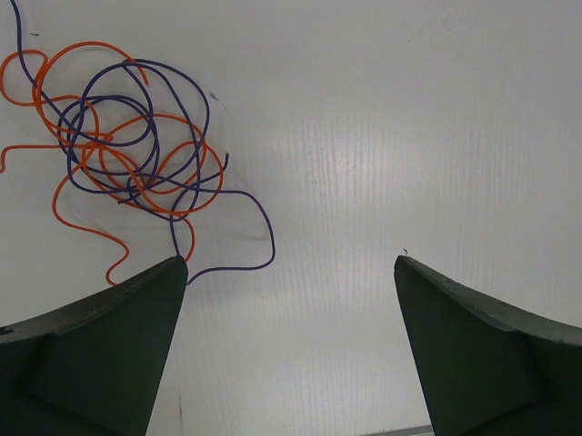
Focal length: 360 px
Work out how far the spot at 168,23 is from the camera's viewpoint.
Maybe 21.3 centimeters.
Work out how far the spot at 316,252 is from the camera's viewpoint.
Maybe 25.4 centimeters.
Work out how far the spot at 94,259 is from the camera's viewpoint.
Maybe 23.6 centimeters.
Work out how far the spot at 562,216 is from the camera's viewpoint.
Maybe 26.8 centimeters.
